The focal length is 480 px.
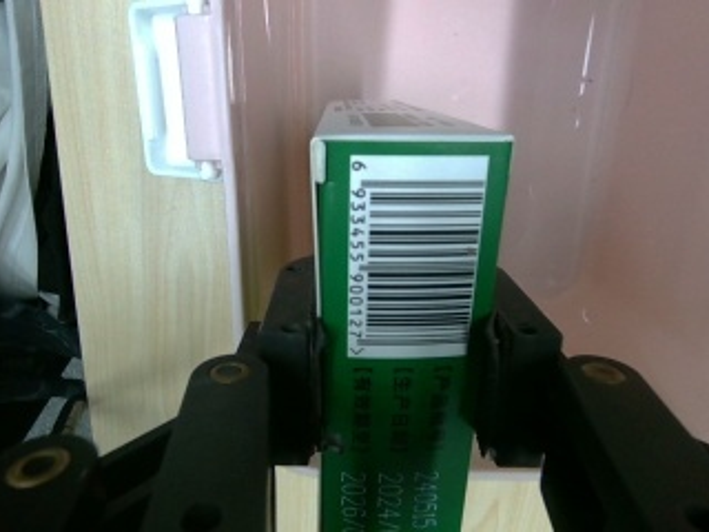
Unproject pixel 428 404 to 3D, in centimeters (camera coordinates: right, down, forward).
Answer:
(1.3, 2.5, 8.7)

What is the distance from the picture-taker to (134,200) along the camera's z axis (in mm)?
247

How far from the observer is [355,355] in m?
0.08

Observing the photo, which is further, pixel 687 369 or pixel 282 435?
pixel 687 369

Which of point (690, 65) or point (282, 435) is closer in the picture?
point (282, 435)

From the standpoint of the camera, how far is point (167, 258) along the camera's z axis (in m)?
0.26

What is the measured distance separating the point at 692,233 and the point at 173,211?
231mm

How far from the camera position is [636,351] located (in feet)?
0.65

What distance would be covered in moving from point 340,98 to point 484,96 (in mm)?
68

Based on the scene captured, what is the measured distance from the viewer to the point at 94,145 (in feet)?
0.78

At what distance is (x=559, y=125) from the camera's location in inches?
9.09

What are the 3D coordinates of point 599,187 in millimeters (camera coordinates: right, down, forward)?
(121, -39, 239)

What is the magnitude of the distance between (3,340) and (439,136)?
1.249 feet

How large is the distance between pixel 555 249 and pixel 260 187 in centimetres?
17.0

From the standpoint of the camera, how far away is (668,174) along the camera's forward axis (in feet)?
0.65

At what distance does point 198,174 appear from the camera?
0.436ft

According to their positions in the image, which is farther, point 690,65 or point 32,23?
point 32,23

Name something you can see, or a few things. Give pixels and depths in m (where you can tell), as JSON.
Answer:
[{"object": "white latch", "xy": [169, 94]}, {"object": "carton", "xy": [408, 256], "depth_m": 0.078}]
